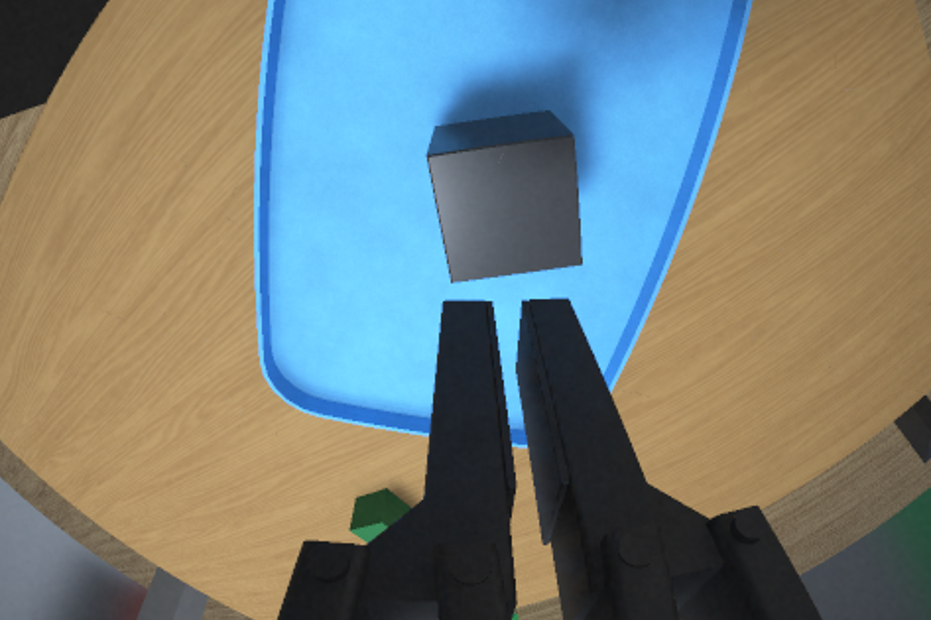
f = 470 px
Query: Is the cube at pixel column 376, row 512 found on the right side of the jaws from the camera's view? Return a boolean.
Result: false
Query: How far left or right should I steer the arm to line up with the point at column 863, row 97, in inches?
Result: 8.2 in right
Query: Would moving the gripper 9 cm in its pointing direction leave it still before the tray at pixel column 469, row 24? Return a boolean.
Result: true
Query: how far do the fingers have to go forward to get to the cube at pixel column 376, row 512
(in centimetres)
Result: 9.5 cm
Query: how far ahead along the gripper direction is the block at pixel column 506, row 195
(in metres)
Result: 0.070 m
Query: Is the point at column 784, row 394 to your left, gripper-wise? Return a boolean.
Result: false
